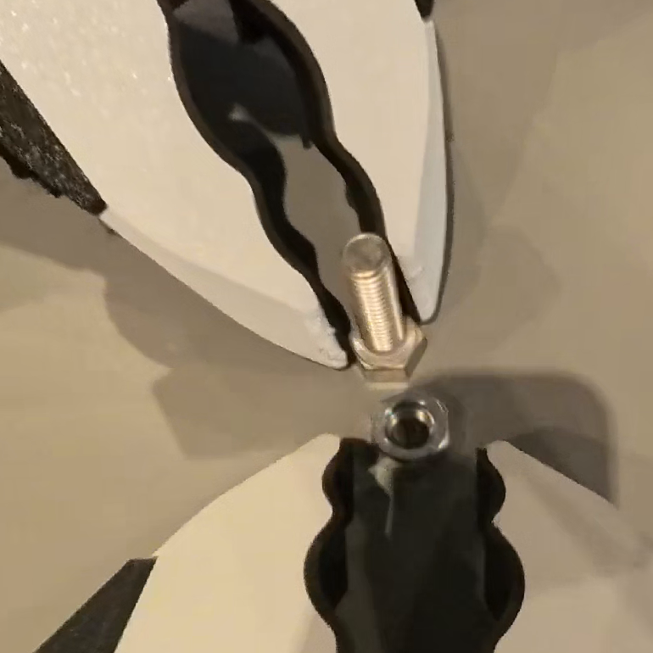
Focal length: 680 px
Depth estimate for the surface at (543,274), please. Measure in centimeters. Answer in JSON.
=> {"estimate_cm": 16.9}
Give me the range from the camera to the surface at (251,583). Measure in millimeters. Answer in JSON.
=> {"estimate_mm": 85}
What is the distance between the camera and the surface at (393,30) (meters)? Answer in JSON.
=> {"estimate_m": 0.138}
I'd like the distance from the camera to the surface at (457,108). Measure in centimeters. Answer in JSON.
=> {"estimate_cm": 19.8}
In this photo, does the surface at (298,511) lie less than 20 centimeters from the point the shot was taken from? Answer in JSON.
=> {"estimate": true}
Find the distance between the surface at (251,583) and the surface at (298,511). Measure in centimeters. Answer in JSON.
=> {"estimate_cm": 1.7}
